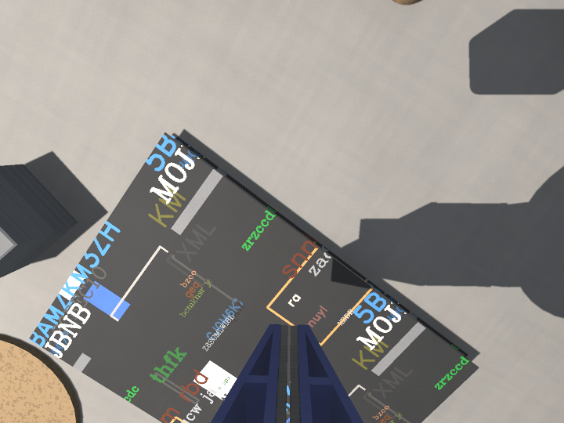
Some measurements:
The spot at pixel x=178, y=64 sits 145 millimetres from the camera.
From the viewpoint of this photo, the book near x=219, y=294 is 157 millimetres away.
The range from the camera to the spot at pixel x=306, y=272 is 153 millimetres.
The depth of the spot at pixel x=533, y=77 is 143 millimetres.
Relative to the camera, the spot at pixel x=280, y=86 sits at a depth of 146 millimetres.
